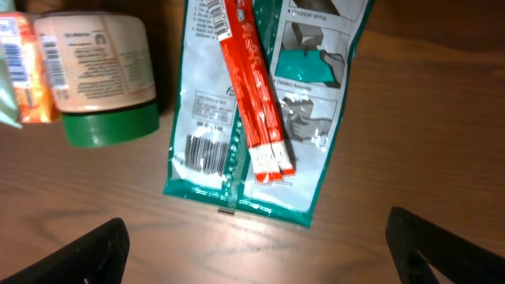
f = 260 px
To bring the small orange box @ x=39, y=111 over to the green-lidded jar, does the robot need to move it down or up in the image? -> up
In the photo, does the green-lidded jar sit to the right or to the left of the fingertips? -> left
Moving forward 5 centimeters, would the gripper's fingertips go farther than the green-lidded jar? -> no
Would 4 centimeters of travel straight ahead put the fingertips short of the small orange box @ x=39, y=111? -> yes
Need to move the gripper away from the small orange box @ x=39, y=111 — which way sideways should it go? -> right
